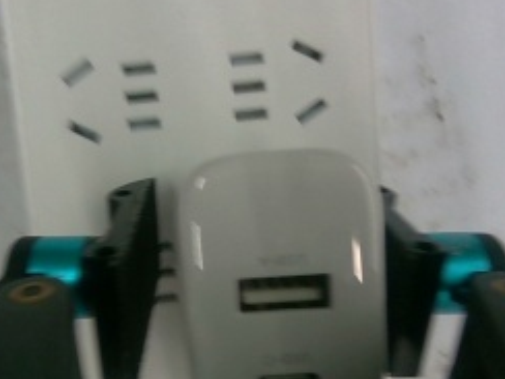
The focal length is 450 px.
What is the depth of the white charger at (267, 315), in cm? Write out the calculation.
True size ≈ 3.5 cm
Endpoints: (184, 318), (383, 312)
Apparent size = √((383 - 184)² + (318 - 312)²) = 199 px
Distance from the camera = focal length · true size / apparent size = 450 · 3.5 / 199 = 7.9 cm
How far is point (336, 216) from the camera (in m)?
0.077
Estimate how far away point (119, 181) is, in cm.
10.8
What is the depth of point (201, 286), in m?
0.080
